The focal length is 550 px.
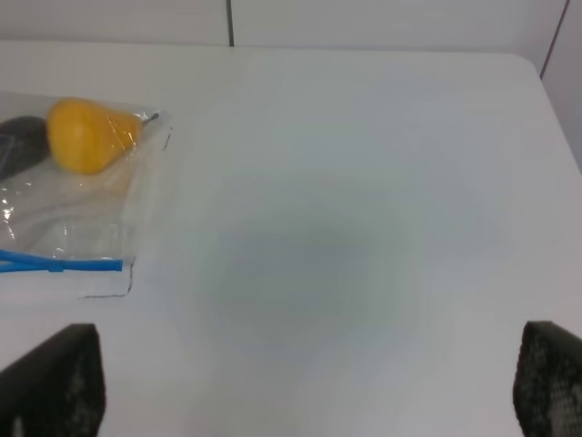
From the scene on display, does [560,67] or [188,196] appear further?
[560,67]

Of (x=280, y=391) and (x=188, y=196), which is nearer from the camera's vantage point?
(x=280, y=391)

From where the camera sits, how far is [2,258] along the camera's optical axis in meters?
0.421

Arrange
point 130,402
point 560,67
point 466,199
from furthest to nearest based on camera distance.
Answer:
1. point 560,67
2. point 466,199
3. point 130,402

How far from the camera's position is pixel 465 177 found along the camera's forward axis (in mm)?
537

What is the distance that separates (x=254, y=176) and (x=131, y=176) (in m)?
0.118

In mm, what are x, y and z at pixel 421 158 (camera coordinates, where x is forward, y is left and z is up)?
(554, -128, 60)

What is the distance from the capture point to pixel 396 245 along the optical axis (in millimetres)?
481

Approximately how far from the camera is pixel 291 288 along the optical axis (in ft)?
1.482

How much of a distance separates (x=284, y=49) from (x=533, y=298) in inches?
16.19

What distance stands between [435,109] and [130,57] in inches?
14.18

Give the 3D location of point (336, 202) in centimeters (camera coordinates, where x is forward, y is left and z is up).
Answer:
(51.4, -4.1, 1.6)

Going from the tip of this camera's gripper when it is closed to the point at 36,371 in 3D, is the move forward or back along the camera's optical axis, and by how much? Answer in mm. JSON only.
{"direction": "back", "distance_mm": 26}

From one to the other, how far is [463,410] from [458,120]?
0.320m

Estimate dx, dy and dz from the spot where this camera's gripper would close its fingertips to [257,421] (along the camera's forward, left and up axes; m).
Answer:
(0.261, 0.027, -0.108)

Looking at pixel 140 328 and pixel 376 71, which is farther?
pixel 376 71

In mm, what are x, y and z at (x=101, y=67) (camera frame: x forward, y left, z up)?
(651, 223, 177)

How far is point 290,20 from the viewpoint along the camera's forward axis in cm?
66.1

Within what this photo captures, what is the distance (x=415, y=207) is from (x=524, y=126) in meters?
0.175

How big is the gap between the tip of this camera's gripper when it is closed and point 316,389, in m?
0.291

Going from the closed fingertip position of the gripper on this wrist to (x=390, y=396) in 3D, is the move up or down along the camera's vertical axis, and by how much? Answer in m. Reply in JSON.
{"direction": "down", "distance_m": 0.095}

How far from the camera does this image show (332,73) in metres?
0.649

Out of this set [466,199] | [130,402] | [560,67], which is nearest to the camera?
[130,402]

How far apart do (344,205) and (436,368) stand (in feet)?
0.560

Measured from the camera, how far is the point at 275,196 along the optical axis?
519 mm

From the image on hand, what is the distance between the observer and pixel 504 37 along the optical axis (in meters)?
0.667

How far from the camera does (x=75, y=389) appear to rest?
10.4cm
